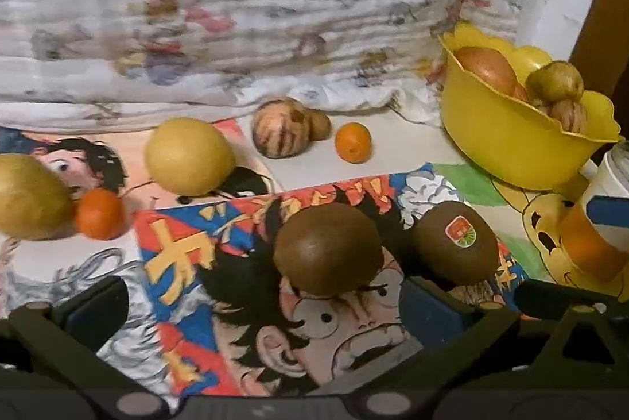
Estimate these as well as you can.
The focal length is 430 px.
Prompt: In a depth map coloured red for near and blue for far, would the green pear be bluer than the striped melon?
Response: No.

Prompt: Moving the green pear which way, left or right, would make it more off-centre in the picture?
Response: Left.

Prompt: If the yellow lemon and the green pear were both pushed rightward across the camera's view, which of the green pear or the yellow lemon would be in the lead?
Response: The yellow lemon.

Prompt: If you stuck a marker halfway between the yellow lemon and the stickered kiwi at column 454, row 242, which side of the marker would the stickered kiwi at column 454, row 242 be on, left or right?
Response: Right.

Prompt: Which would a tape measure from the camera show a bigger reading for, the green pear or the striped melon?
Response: The striped melon.

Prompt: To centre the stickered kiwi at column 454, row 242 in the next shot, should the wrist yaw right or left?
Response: Right.

